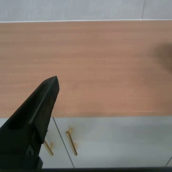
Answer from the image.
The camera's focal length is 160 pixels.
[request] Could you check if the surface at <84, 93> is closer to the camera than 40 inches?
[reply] Yes.
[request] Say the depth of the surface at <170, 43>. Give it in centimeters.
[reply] 63.5 centimeters.
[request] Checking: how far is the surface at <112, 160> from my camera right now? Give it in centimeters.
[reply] 67.4 centimeters.
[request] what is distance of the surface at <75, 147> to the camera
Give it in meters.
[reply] 0.544 meters.
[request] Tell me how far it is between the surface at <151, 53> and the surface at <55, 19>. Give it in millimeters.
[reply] 548 millimeters.
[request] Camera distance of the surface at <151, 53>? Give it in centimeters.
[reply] 58.7 centimeters.
